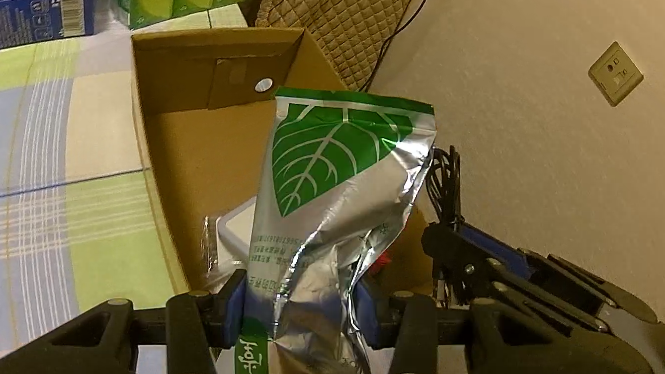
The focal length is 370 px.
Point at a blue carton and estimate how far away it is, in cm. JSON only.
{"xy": [10, 22], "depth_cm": 38.0}
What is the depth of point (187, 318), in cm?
8.7
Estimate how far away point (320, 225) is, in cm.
12.9
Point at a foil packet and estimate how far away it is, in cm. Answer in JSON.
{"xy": [347, 161], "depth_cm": 13.6}
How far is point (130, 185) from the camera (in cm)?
39.1
